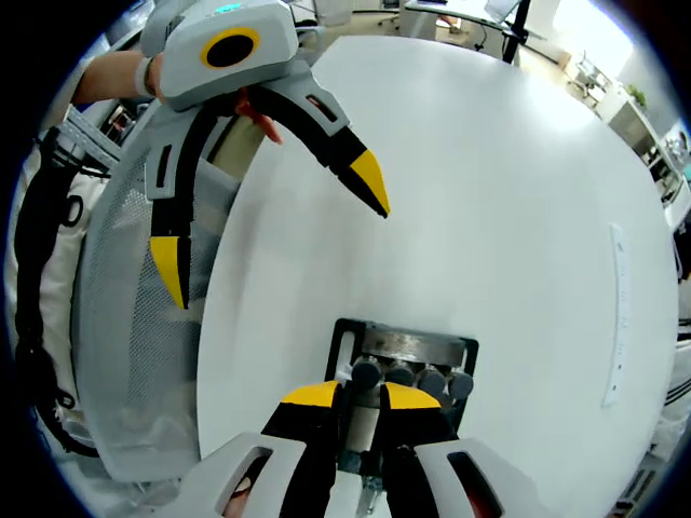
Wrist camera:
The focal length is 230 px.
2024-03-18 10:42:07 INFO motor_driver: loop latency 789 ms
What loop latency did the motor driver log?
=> The motor driver logged a loop latency of 789 ms.
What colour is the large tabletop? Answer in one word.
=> White
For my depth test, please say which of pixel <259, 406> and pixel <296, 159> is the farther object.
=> pixel <296, 159>
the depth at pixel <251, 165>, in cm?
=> 25.4
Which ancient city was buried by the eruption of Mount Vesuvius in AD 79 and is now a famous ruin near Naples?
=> Pompeii
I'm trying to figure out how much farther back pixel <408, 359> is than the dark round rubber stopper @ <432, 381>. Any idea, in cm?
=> 2.1
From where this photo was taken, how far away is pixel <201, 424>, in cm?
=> 19.5
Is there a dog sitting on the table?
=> No, there is no dog on the table.
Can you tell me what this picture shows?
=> A wide-angle view of a table in a bright room, with two two-fingered grippers, one of them closing in on a dark tray holding a row of round dark pieces.
